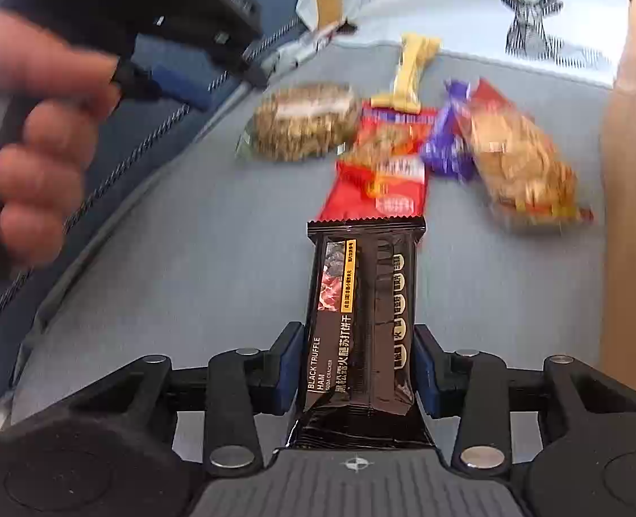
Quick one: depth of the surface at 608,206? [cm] around 21.9cm
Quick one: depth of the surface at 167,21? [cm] around 15.6cm
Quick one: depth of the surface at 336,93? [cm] around 31.0cm
